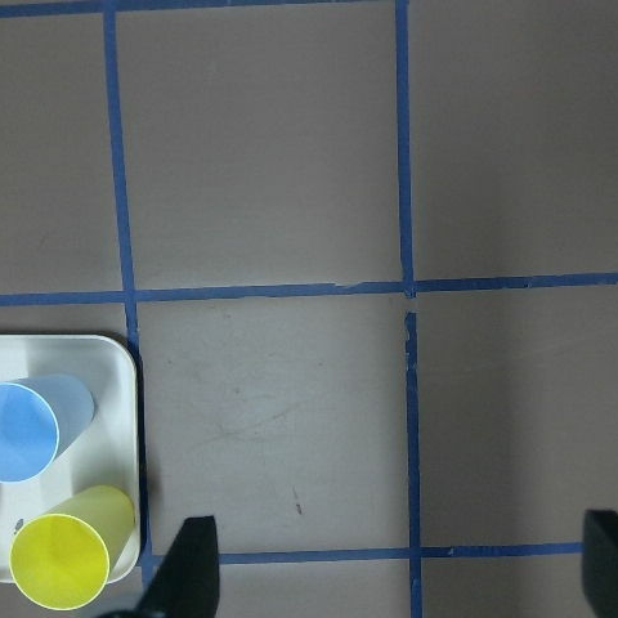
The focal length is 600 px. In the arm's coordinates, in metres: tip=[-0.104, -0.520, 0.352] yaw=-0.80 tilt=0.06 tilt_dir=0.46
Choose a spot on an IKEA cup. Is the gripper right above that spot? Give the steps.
IKEA cup: at (19, 424)
Spot straight below the gripper: (361, 356)
Error right in the picture ≈ -0.280 m
Error up in the picture ≈ -0.047 m
Picture right, in the arm's axes = (cos(yaw), sin(yaw)) = (cos(-0.80), sin(-0.80)) = (0.697, -0.717)
Picture up, in the arm's axes = (-sin(yaw), cos(yaw)) = (0.717, 0.697)
Move = error right * picture right + error up * picture up = -0.280 * (0.697, -0.717) + (-0.047) * (0.717, 0.697) = (-0.229, 0.168) m
Goal = tip + move = (-0.104, -0.520) + (-0.229, 0.168) = (-0.333, -0.352) m
Length of the move = sqrt((-0.229)^2 + 0.168^2) = 0.284 m
Lined up (within 0.02 m)? 0.284 >= 0.02, so no
